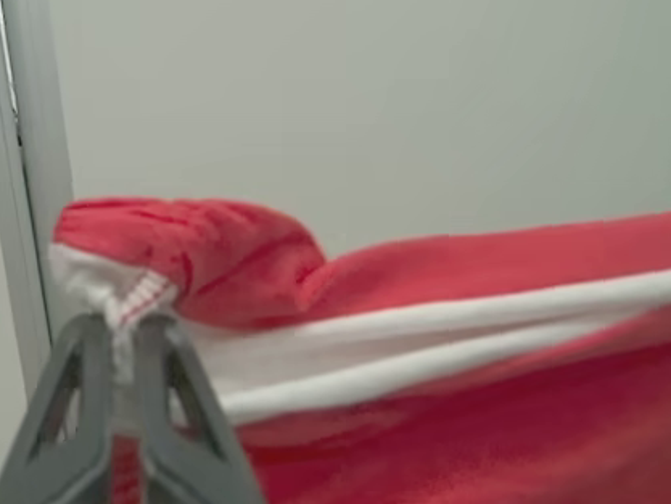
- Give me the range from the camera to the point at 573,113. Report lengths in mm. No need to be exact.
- 1042 millimetres
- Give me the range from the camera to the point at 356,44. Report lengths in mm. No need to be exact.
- 869 millimetres
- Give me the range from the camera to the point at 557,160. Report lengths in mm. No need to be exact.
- 1100 millimetres
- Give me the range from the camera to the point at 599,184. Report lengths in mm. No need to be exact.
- 1164 millimetres
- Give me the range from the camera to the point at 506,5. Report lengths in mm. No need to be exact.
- 1014 millimetres
